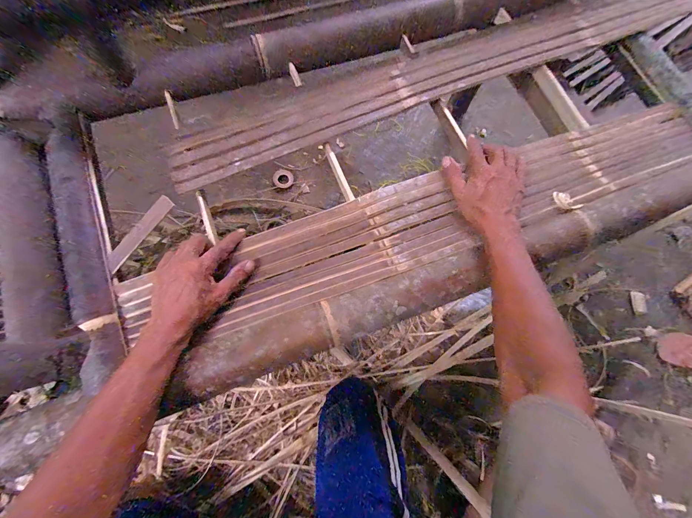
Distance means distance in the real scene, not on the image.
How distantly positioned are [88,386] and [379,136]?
3.104 ft

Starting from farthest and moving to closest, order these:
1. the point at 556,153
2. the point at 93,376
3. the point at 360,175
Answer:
1. the point at 360,175
2. the point at 556,153
3. the point at 93,376

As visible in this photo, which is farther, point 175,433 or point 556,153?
point 175,433

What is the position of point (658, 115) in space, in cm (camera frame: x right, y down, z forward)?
(62.2, -28.5, 58.2)

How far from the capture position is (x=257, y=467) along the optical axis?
2.094 feet

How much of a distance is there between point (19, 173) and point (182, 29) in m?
0.32

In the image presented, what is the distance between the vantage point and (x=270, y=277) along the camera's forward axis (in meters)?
0.44

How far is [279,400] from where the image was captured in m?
0.69

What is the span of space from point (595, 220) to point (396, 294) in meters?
0.35

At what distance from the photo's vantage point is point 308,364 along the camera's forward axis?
736mm

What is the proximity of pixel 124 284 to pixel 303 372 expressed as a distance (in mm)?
441

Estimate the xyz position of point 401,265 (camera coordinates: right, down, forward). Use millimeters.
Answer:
(85, 9, 445)

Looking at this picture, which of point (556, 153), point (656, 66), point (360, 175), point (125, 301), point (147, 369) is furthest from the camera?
point (360, 175)

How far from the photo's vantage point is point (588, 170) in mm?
510

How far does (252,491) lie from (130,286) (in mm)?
517

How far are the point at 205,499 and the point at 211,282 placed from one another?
0.52 m

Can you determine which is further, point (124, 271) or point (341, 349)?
point (341, 349)

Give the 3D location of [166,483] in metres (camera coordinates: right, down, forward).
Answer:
(-0.366, 0.458, 0.595)

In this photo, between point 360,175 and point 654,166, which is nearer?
point 654,166

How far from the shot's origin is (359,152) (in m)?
1.00

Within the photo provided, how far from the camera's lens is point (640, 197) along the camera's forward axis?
47.9 cm

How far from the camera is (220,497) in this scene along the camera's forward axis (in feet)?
2.01

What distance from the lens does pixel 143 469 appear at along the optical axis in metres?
0.60
